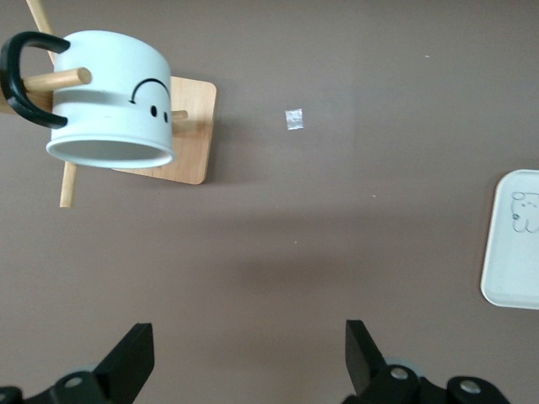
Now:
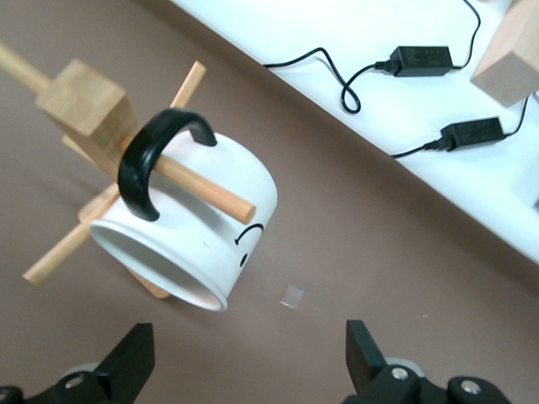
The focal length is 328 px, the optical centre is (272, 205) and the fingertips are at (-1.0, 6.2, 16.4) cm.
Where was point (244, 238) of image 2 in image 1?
[139, 96]
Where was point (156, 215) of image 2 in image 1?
[63, 119]
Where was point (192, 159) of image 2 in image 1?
[63, 66]
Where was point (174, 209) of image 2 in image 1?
[73, 108]
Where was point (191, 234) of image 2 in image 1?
[93, 115]
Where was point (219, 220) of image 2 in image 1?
[106, 95]
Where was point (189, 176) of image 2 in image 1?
[43, 79]
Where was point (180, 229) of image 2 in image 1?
[84, 117]
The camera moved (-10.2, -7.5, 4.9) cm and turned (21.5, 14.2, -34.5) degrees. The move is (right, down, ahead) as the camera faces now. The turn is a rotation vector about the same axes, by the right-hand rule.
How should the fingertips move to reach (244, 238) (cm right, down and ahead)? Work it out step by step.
In image 1: (139, 96)
Lens distortion: small
Corrected for the turn = (139, 96) rotated by (-21.5, -14.2, 34.5) degrees = (110, 131)
Shift in x = 110 - 244 = -134 px
Pixels from centre = 110 - 272 = -162 px
Depth = (focal length · move right - pixels from centre · move ahead) / shift = (328 · (-10.2) - (-162) · 4.9) / (-134) = (-3345.6 - (-793.8)) / (-134) = -2551.8 / (-134) = 19.0 cm
Right of the camera = (x - centre x) · depth / focal length = (244 - 272) · 19.0 / 328 = -1.6 cm
Down from the camera = (y - centre y) · depth / focal length = (238 - 205) · 19.0 / 328 = 1.9 cm
From the fingertips = (right, down, depth) - fingertips = (-1.6, 1.9, 19.0) - (-1.0, 6.2, 16.4) = (-0.6, -4.3, 2.6) cm
Between the fingers? no
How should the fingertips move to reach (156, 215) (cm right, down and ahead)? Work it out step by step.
In image 1: (63, 119)
Lens distortion: small
Corrected for the turn = (63, 119) rotated by (-21.5, -14.2, 34.5) degrees = (24, 98)
Shift in x = 24 - 156 = -132 px
Pixels from centre = 24 - 272 = -248 px
Depth = (focal length · move right - pixels from centre · move ahead) / shift = (328 · (-10.2) - (-248) · 4.9) / (-132) = (-3345.6 - (-1215.2)) / (-132) = -2130.4 / (-132) = 16.1 cm
Right of the camera = (x - centre x) · depth / focal length = (156 - 272) · 16.1 / 328 = -5.7 cm
Down from the camera = (y - centre y) · depth / focal length = (215 - 205) · 16.1 / 328 = 0.5 cm
From the fingertips = (right, down, depth) - fingertips = (-5.7, 0.5, 16.1) - (-1.0, 6.2, 16.4) = (-4.7, -5.7, -0.3) cm
Between the fingers? no
